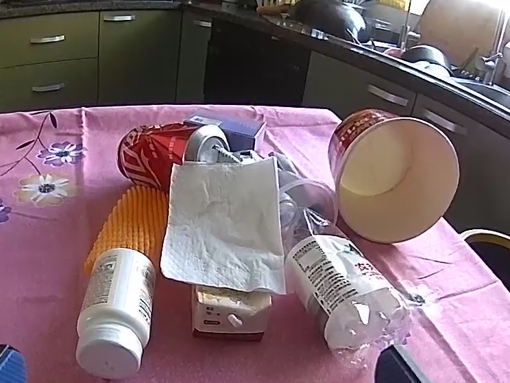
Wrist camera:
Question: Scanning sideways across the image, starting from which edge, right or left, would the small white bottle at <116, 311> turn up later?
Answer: right

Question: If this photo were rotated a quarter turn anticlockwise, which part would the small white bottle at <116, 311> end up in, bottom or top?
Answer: bottom

